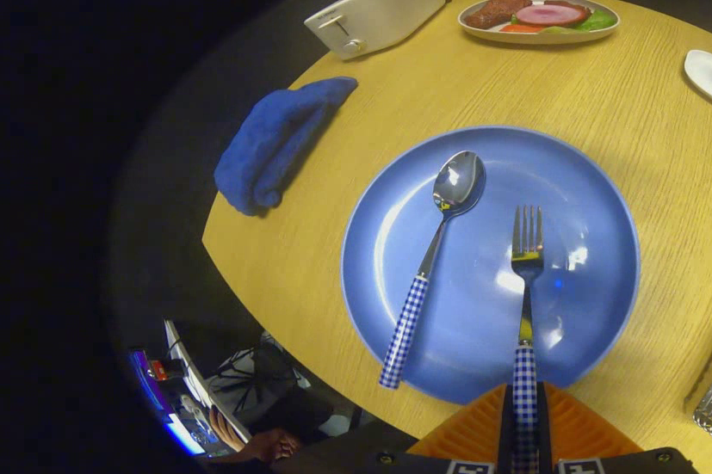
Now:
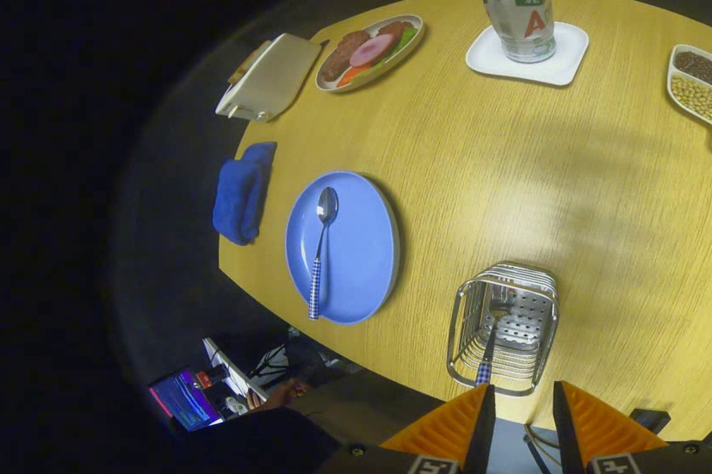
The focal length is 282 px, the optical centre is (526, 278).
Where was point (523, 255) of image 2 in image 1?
out of view
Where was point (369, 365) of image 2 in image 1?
hidden
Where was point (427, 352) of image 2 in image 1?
hidden
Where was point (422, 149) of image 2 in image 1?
[650, 151]
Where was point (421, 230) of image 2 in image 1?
[644, 266]
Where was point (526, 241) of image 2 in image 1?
out of view
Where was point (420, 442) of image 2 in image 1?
on the gripper
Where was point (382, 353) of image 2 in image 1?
hidden
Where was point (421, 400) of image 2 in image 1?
out of view
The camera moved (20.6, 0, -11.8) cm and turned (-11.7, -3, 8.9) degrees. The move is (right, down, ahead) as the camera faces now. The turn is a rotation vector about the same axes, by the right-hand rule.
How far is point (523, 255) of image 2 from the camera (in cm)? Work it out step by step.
In image 1: out of view, so can't triangulate
Depth by eye ≈ 29.0 cm
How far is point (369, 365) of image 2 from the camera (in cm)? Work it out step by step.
In image 1: hidden, so can't triangulate
Depth by eye ≈ 35.1 cm
